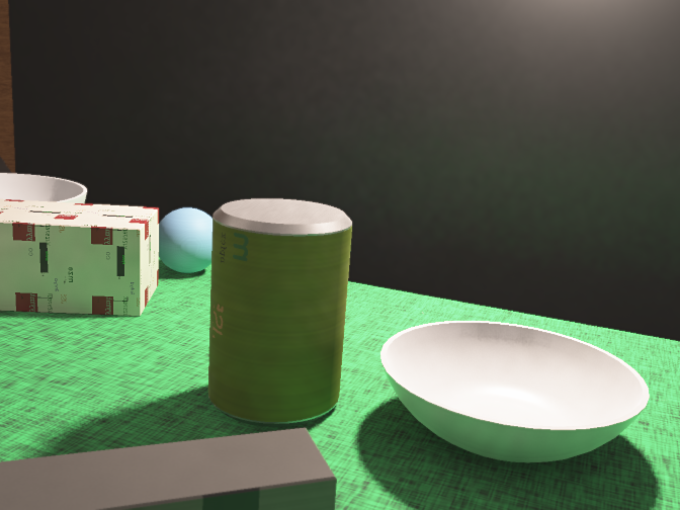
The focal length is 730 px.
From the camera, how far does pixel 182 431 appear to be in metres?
0.377

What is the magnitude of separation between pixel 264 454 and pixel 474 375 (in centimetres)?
20.1

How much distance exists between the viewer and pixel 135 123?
0.894 meters

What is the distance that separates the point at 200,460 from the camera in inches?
10.50

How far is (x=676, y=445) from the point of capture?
39.5 cm

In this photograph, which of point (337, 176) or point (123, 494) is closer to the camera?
point (123, 494)

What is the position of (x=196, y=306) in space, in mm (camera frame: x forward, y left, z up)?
(564, 110, -39)

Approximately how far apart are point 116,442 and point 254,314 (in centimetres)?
9.1

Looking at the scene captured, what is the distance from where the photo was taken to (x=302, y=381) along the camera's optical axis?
0.380m

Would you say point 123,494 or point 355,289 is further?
point 355,289

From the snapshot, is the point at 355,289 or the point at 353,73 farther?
the point at 353,73

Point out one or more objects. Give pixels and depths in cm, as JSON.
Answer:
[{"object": "bowl", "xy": [512, 389], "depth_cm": 43.6}, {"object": "ball", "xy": [185, 240], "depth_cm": 61.5}, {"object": "box", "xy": [53, 257], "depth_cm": 51.8}, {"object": "can", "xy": [277, 310], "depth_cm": 36.6}]

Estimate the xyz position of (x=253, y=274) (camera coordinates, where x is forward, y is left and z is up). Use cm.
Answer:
(36.4, 4.3, -1.0)

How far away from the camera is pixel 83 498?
9.48 inches

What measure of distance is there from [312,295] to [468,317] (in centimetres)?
24.3

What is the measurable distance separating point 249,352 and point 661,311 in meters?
0.497

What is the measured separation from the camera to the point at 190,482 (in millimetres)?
253

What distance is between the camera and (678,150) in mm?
676
